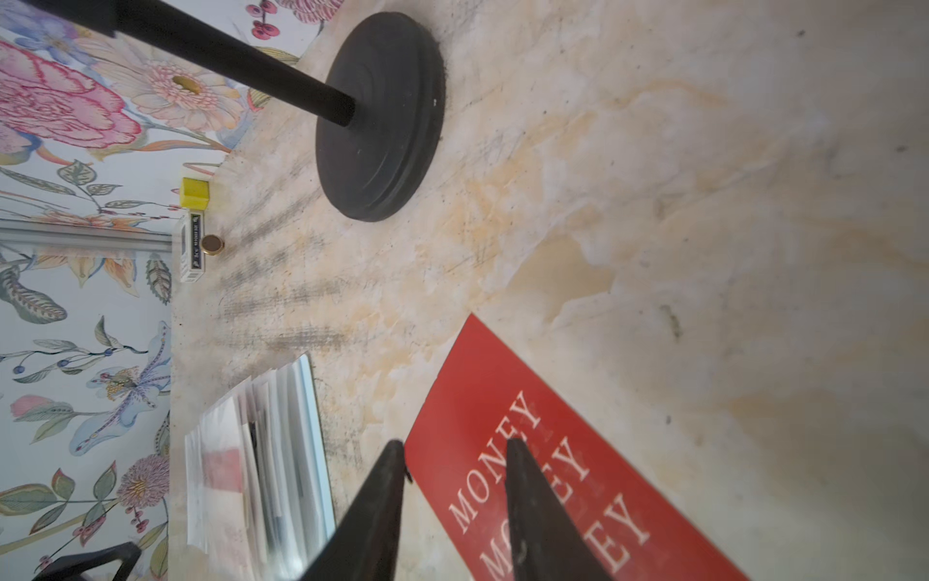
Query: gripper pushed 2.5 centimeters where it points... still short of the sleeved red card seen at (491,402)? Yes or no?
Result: Yes
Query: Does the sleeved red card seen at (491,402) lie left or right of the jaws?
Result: right
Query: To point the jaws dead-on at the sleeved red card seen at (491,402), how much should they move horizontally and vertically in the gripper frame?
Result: Right 1.6 centimeters / down 2.5 centimeters
